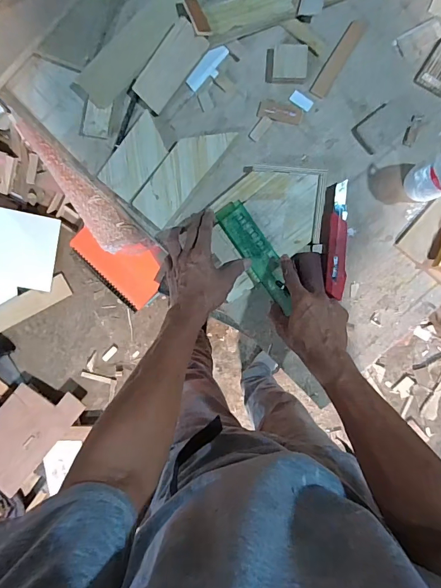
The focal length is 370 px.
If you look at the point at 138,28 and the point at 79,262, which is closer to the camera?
the point at 138,28

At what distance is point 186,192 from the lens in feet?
1.96

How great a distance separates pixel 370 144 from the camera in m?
0.59

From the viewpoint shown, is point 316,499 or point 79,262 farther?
point 79,262

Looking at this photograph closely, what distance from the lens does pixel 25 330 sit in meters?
1.41

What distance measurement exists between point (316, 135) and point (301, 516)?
1.743ft

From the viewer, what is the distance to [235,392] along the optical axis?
4.470ft

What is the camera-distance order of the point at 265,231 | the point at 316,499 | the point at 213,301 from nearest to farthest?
the point at 316,499 < the point at 213,301 < the point at 265,231

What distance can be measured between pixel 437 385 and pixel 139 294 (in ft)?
3.55

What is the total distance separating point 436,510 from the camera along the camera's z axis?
0.34 m

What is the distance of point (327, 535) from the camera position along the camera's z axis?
0.31m

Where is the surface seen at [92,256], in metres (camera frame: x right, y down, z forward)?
(-0.448, -0.132, 1.306)

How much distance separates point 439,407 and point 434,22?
116.1cm

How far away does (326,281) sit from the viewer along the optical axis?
595mm

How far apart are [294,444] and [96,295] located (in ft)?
3.38

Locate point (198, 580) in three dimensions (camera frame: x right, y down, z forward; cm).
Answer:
(-1.4, 18.7, 24.4)

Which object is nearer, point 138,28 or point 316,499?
point 316,499

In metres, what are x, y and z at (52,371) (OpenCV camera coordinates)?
(-0.636, 0.295, 1.417)

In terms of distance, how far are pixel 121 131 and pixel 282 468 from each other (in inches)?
21.40

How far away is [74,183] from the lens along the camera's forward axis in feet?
2.32

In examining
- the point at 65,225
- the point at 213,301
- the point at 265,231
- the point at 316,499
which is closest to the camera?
the point at 316,499

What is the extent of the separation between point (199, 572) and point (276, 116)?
595 mm

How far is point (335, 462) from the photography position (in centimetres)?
51.9
